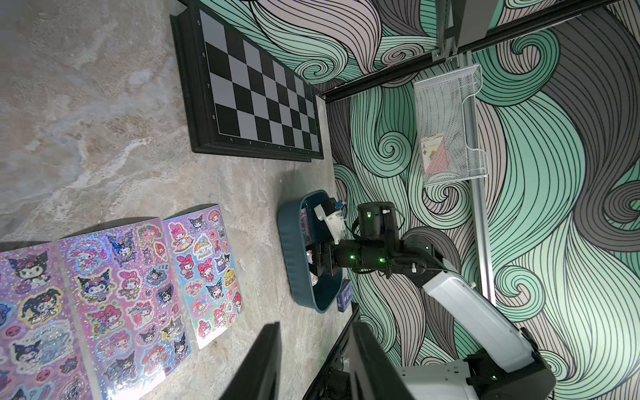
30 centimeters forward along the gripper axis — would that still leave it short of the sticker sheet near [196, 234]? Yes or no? No.
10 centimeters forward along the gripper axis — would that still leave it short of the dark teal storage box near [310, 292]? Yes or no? Yes.
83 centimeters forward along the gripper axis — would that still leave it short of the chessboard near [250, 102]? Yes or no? No.
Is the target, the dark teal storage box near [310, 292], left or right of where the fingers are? left
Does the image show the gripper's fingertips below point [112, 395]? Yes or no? No.
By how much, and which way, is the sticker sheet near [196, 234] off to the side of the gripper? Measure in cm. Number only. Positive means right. -16.6
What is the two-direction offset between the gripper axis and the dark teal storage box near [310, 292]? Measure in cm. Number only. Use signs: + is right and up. (-1.1, -26.4)
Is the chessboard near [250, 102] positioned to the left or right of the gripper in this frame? left
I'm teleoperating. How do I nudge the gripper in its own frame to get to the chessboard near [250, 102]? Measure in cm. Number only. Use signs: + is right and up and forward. (-11.2, 6.0, 35.1)
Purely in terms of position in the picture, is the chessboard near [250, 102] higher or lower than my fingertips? Higher.
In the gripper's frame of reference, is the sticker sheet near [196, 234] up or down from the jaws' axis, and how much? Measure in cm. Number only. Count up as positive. -8.9
